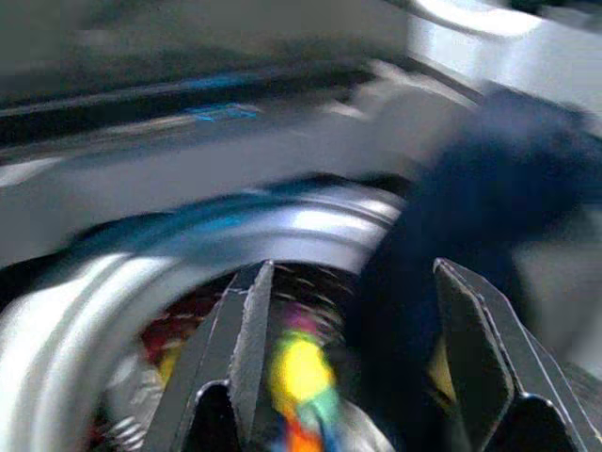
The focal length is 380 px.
Which one is deeper in the image, the point at column 355, row 133 or the point at column 43, row 139?
=> point at column 355, row 133
Measure how far the point at column 355, row 133 and the point at column 417, row 29 are from each other. Report lengths in cm. Leave out the unit.
=> 13.2
which is nearer, the point at column 154, row 314 or the point at column 316, row 104
=> point at column 316, row 104
Estimate the true distance between the point at column 316, row 104 and the point at column 256, row 208. Report lengths in cm. Leave out the unit.
=> 13.0
The point at column 126, row 314 — depth, in cm? Leave out the unit.
=> 36.0
For this image, determine the depth of the point at column 256, row 208. Report lengths in cm. Leave out the unit.
=> 41.0
